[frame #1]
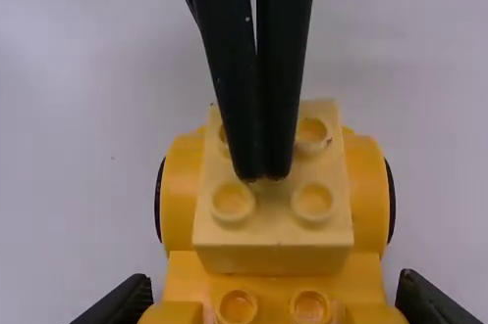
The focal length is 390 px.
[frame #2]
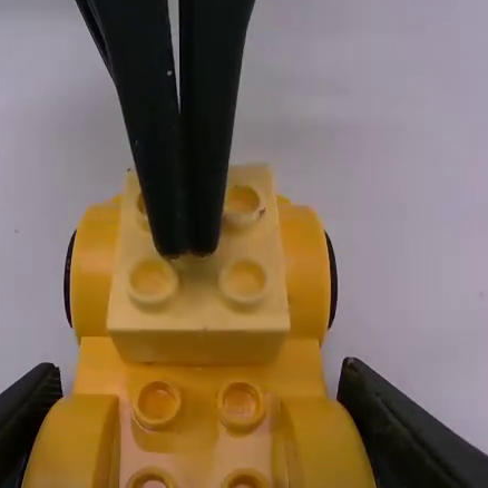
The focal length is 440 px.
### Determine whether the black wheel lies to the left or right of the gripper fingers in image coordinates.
left

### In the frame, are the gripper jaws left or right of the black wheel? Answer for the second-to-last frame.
right

